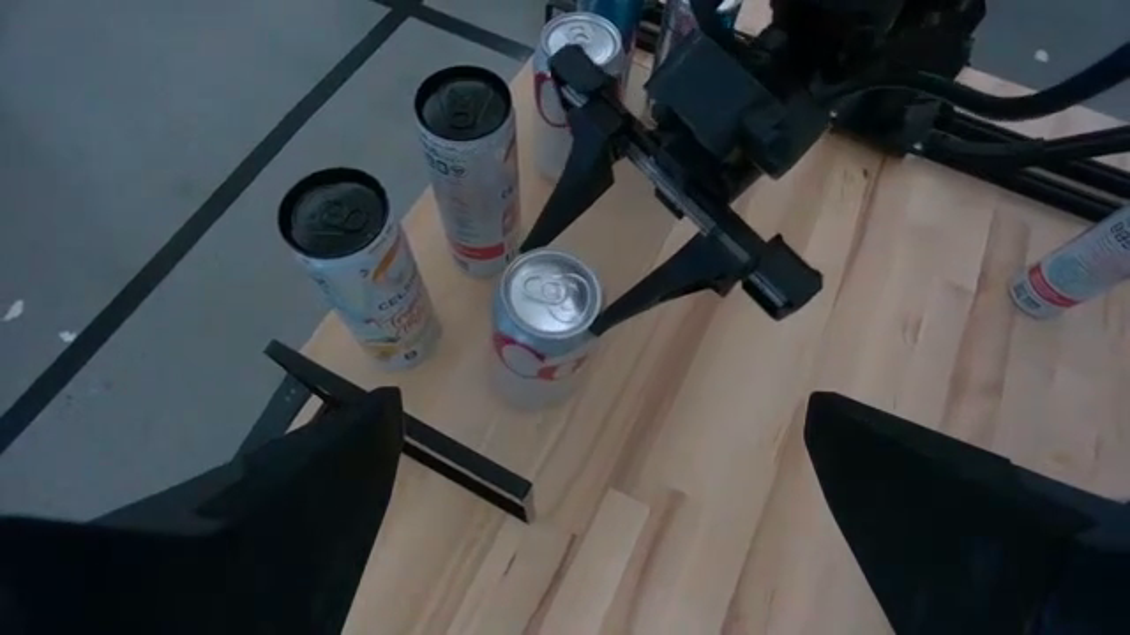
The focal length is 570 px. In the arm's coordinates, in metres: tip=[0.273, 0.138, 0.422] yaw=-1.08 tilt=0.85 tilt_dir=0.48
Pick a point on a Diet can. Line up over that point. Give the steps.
Diet can: at (551, 297)
Where the gripper would land: (575, 586)
Error right in the picture ≈ -0.017 m
Error up in the picture ≈ 0.119 m
Picture right, in the arm's axes = (cos(yaw), sin(yaw)) = (cos(-1.08), sin(-1.08)) = (0.471, -0.882)
Picture up, in the arm's axes = (-sin(yaw), cos(yaw)) = (0.882, 0.471)
Move = error right * picture right + error up * picture up = -0.017 * (0.471, -0.882) + 0.119 * (0.882, 0.471) = (0.097, 0.071) m
Target = tip + move = (0.273, 0.138) + (0.097, 0.071) = (0.370, 0.209) m
Distance to move = sqrt(0.097^2 + 0.071^2) = 0.120 m
Lined up before the move (within 0.02 m)? 0.120 >= 0.02, so no
